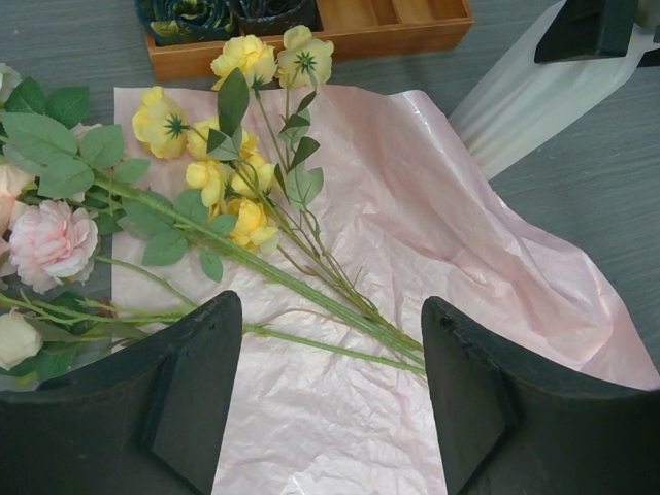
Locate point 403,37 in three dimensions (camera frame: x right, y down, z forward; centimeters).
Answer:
(8.1, -22.9, 48.4)

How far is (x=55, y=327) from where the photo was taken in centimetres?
36.3

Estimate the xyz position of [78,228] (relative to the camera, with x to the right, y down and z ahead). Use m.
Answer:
(-0.206, -0.016, 0.368)

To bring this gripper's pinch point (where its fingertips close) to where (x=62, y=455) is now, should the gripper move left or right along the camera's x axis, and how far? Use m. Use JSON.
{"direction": "left", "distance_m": 0.033}

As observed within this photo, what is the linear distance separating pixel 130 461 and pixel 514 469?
62 mm

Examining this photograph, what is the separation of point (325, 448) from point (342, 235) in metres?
0.202

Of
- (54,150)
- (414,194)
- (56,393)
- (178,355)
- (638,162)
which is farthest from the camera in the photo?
(638,162)

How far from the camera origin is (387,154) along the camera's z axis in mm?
424

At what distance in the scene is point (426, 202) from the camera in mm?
431

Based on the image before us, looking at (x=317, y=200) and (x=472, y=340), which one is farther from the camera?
(x=317, y=200)

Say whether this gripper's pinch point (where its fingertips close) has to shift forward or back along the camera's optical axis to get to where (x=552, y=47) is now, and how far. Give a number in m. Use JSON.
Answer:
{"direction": "forward", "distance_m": 0.154}

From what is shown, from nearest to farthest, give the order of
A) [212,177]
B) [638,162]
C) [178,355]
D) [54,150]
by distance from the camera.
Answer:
1. [178,355]
2. [54,150]
3. [212,177]
4. [638,162]

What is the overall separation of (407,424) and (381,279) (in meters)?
0.142

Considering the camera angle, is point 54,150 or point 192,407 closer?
point 192,407

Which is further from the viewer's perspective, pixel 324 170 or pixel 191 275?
pixel 324 170

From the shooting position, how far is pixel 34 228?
35.0cm

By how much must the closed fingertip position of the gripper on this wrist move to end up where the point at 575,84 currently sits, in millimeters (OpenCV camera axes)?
(179, -138, 170)

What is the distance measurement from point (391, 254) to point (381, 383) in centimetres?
12.8

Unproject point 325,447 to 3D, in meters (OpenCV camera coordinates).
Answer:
(-0.004, 0.182, 0.404)

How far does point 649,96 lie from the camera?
584mm

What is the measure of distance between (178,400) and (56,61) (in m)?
0.471

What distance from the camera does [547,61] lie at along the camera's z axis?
0.312m

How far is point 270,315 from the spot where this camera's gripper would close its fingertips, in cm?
28.5

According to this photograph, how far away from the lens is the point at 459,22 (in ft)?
1.589

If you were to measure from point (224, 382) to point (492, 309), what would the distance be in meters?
0.390

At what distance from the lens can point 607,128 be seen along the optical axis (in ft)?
1.832

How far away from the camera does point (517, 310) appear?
464 mm
